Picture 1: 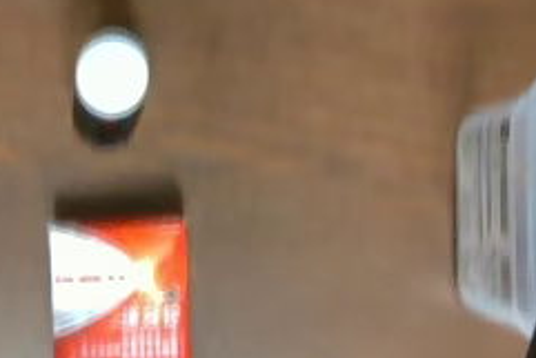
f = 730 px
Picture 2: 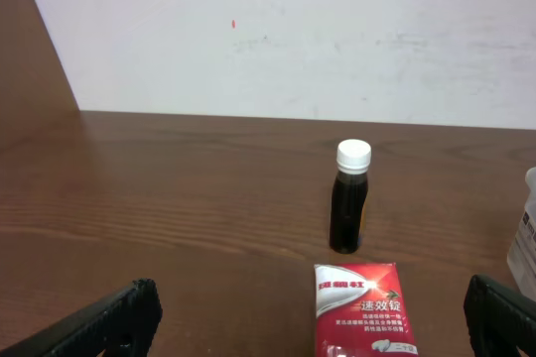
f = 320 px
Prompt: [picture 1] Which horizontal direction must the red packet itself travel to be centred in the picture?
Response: Right

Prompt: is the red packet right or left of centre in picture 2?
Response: Right

